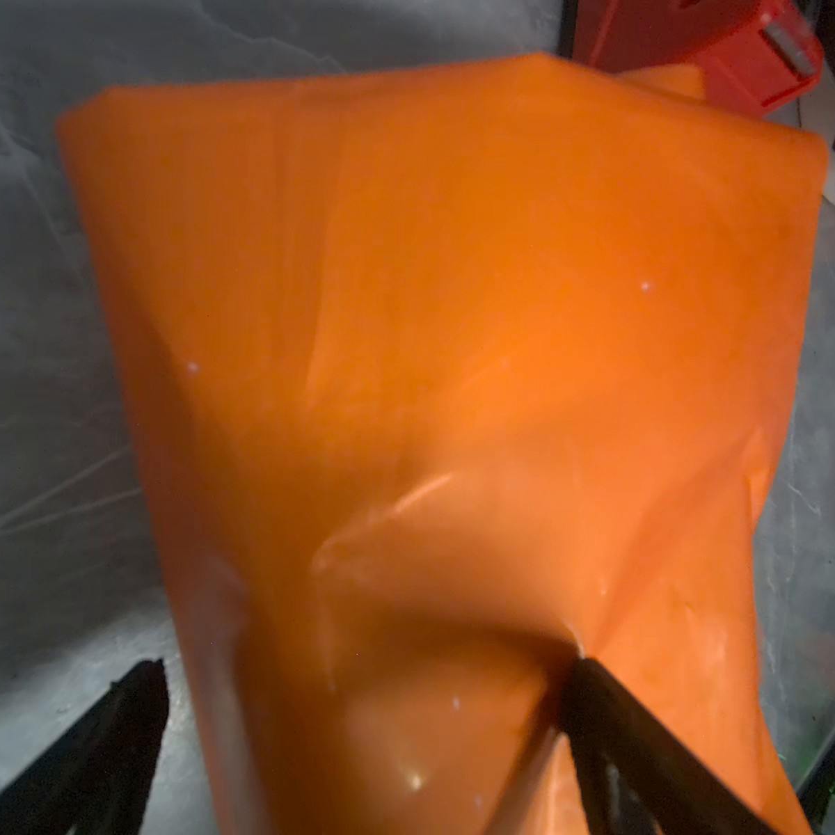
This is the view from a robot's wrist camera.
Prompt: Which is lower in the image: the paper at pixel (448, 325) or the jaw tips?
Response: The jaw tips are lower in the image.

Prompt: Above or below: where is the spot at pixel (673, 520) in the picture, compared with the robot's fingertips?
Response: The spot at pixel (673, 520) appears above the robot's fingertips in the picture.

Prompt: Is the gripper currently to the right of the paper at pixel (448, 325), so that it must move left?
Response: no

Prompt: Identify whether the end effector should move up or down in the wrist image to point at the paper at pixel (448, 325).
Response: I'd say up.

